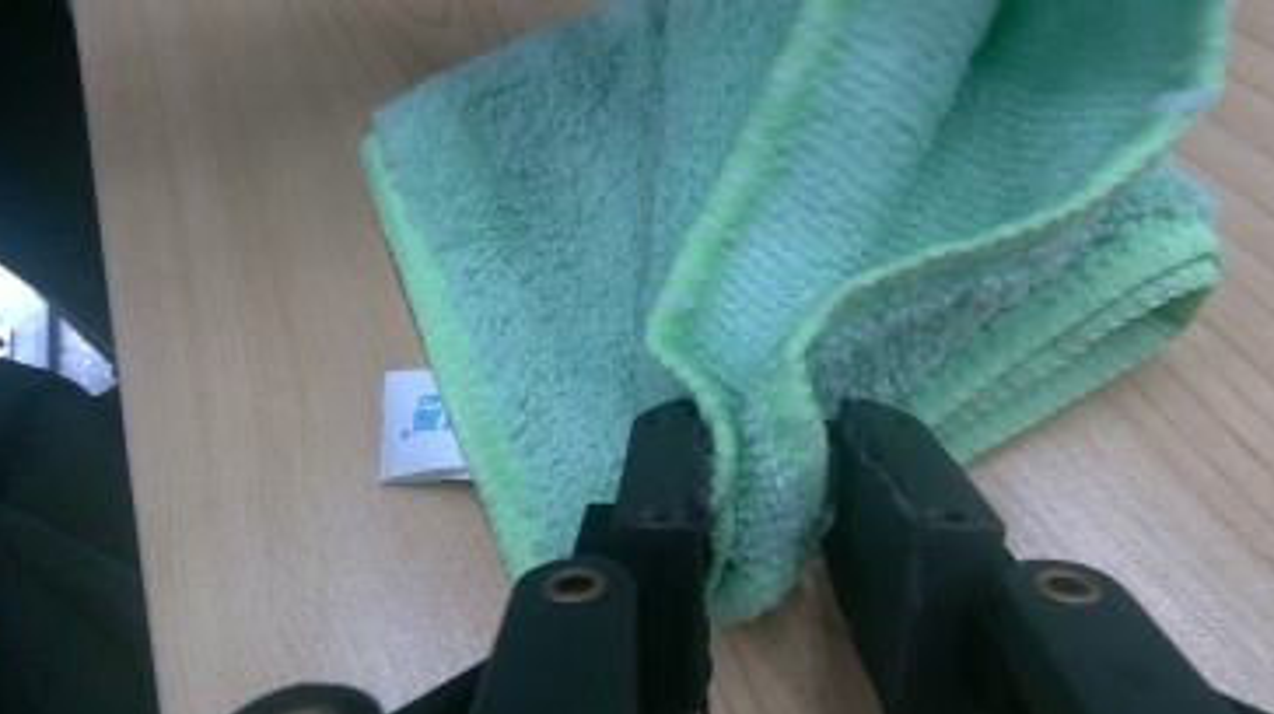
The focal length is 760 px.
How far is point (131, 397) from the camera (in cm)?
15.7
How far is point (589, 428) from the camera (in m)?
0.11
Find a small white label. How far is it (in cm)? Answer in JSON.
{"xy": [421, 446], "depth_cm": 13.2}
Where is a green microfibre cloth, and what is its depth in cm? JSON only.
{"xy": [771, 208], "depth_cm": 9.1}
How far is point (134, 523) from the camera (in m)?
0.15
